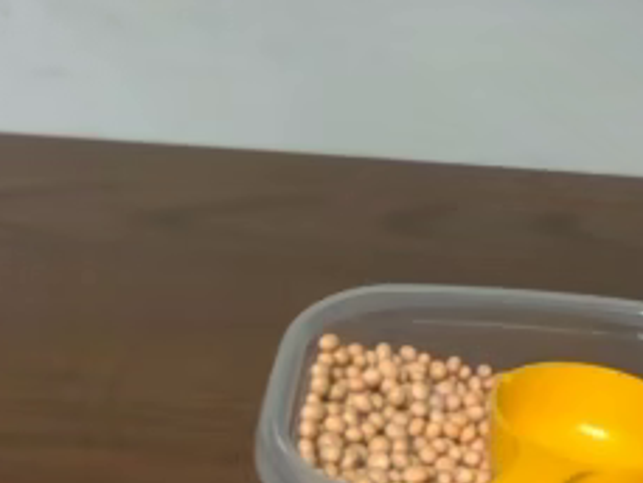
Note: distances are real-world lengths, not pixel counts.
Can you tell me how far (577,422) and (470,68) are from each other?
0.349m

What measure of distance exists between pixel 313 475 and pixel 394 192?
35.0 cm

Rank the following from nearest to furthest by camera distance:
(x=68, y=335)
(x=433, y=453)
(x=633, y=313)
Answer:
(x=433, y=453), (x=633, y=313), (x=68, y=335)

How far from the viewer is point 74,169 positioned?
599mm

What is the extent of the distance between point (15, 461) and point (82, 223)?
0.639ft

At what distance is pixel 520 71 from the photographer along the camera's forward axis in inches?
23.09

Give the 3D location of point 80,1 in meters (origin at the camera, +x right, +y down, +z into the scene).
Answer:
(-0.140, -0.143, 0.598)

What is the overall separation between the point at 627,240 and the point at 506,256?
82 millimetres

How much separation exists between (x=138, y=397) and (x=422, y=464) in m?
0.157

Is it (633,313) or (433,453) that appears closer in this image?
(433,453)

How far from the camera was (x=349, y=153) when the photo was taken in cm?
62.5

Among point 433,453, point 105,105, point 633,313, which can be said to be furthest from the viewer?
point 105,105

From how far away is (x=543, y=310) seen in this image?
0.325 meters

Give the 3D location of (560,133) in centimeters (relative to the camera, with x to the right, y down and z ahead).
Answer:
(16.2, -7.3, 60.2)

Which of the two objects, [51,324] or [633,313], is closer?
[633,313]

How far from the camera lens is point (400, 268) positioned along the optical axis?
49.8 centimetres

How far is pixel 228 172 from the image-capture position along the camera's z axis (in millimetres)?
601

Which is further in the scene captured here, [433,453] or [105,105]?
[105,105]

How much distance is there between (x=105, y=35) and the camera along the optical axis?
1.988 feet

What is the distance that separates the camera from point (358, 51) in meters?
0.593

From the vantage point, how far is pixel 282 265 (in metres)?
0.496

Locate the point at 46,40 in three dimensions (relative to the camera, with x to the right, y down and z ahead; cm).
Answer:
(-16.3, -12.2, 61.1)

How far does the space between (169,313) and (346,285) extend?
0.089 m
